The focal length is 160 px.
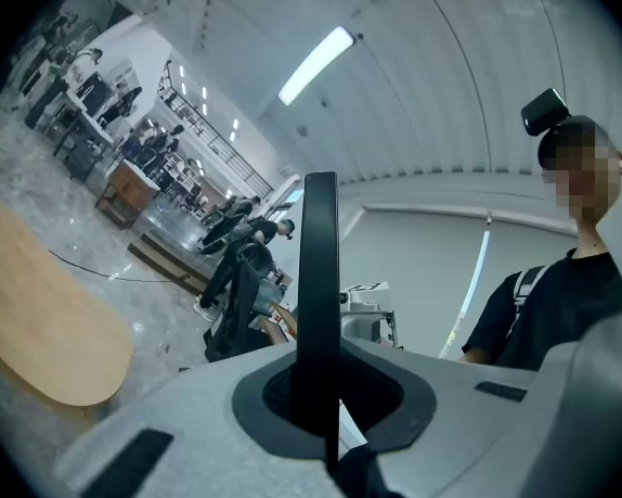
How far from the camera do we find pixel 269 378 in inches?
2.26

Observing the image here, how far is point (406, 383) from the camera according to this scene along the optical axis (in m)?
0.05

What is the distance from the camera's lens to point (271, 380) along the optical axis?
0.06m

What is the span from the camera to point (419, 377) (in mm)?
48
